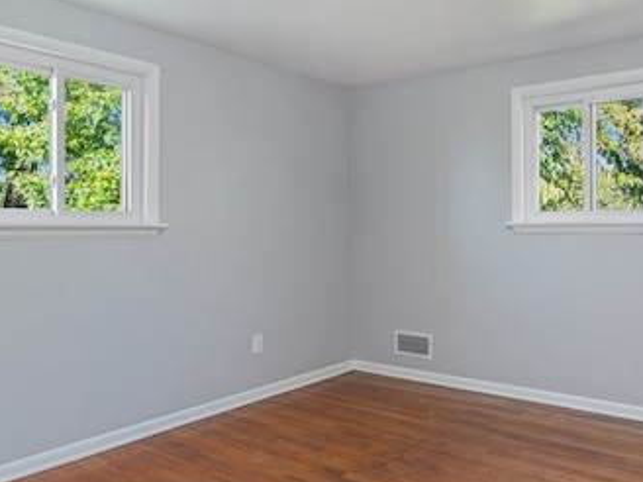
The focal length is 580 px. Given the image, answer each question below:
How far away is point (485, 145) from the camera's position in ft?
13.2

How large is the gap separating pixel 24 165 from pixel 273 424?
6.40ft

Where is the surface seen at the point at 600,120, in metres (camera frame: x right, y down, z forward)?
(1.83, -0.79, 3.53)

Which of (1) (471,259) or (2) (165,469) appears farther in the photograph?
(1) (471,259)

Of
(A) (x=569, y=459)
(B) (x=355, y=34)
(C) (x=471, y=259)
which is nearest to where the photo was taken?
(A) (x=569, y=459)

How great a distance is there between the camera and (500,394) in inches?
155

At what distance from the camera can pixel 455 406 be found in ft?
12.3

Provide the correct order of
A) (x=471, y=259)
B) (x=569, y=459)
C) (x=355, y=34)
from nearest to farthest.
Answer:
(x=569, y=459) < (x=355, y=34) < (x=471, y=259)

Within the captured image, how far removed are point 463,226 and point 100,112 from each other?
2.46 meters

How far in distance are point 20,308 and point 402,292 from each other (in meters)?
2.58

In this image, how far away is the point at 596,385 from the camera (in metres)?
3.49

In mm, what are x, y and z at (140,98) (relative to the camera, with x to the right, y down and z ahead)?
(-1021, -827, 3516)

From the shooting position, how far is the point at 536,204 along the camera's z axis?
3828mm

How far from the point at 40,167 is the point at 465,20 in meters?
2.39

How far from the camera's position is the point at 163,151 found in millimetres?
3576

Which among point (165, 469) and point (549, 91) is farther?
point (549, 91)

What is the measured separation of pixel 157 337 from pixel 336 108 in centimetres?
229

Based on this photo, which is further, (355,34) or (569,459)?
(355,34)

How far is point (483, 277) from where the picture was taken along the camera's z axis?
4.04 metres

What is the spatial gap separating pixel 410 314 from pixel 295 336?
0.90 m

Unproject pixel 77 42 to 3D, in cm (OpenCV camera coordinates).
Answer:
(-124, -104, 320)

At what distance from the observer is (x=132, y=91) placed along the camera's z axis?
350 cm

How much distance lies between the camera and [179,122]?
365cm
